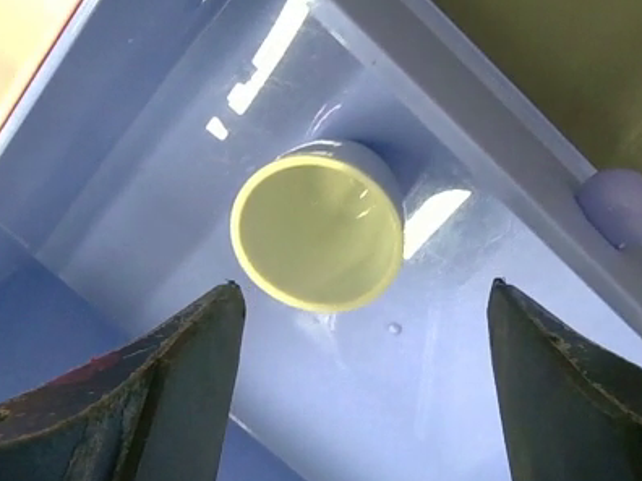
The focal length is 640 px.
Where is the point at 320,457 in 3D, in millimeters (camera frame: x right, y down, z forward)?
(0, 84, 252)

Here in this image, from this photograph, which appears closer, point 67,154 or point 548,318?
point 548,318

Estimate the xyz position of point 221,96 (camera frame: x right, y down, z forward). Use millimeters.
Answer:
(-30, -44, 195)

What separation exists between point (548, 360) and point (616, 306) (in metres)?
0.024

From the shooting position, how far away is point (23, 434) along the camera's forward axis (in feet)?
0.226

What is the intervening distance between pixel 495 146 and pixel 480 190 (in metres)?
0.072

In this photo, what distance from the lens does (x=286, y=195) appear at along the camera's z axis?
0.177m

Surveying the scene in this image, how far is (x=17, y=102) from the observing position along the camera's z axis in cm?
13.4

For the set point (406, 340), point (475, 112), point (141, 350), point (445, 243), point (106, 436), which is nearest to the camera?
point (106, 436)

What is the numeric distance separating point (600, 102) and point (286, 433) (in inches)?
6.55

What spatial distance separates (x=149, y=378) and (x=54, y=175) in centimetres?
11.3

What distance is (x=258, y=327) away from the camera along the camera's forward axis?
0.759ft

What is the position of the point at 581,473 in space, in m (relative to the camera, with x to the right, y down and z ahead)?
(0.035, 0.031, 0.083)

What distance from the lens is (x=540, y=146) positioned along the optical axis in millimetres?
167

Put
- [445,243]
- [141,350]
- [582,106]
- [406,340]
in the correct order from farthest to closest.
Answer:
1. [406,340]
2. [445,243]
3. [582,106]
4. [141,350]

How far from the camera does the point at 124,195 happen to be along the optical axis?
0.723 ft

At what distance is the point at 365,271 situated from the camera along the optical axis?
0.172 metres

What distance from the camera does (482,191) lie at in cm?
18.6

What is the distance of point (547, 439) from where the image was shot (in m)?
0.098

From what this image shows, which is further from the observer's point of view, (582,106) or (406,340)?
(406,340)

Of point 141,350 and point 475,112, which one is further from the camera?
point 475,112

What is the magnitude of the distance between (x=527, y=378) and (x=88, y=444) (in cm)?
7.3

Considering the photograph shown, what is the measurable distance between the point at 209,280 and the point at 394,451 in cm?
9.4
